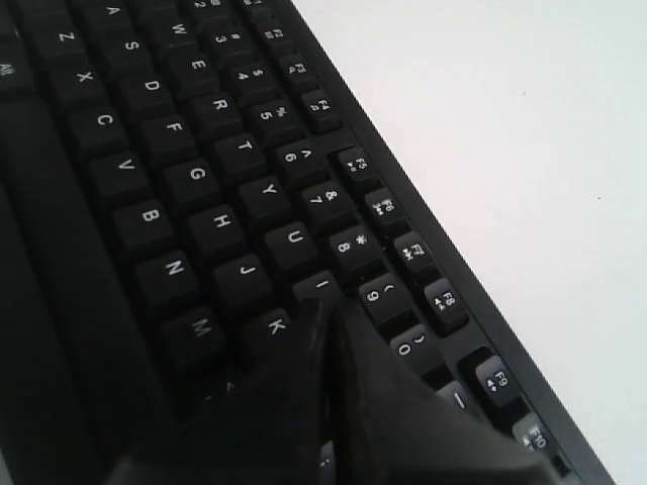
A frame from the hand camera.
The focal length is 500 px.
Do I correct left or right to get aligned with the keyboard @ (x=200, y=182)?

left

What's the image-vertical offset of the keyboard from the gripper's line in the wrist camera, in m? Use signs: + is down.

-0.030

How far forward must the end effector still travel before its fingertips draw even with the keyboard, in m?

0.055

